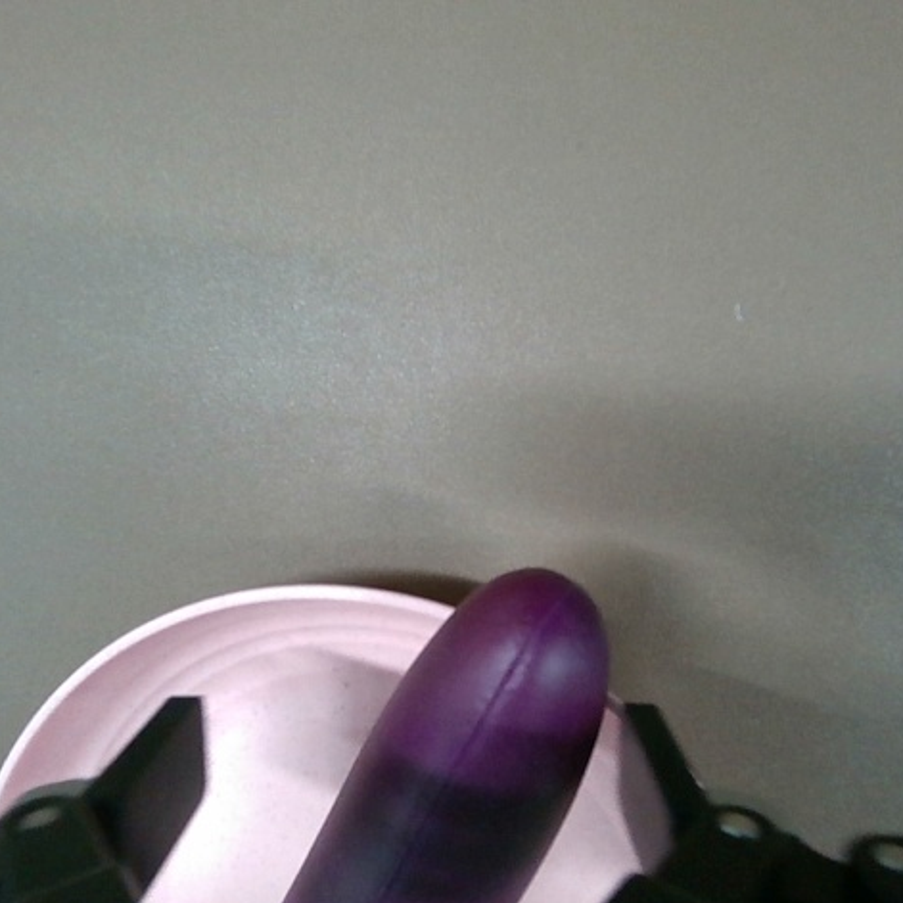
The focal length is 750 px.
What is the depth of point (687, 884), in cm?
8.8
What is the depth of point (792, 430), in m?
0.17
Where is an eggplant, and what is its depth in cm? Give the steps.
Pixel: (466, 760)
Edges: (377, 725), (563, 821)
Span in the image = sqrt((563 - 377)**2 + (821 - 725)**2) = 209 px
Real span ~ 3.8 cm
Distance = focal length * real span / span in the image = 750 * 3.8 / 209 = 13.6 cm
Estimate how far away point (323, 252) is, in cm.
18.3
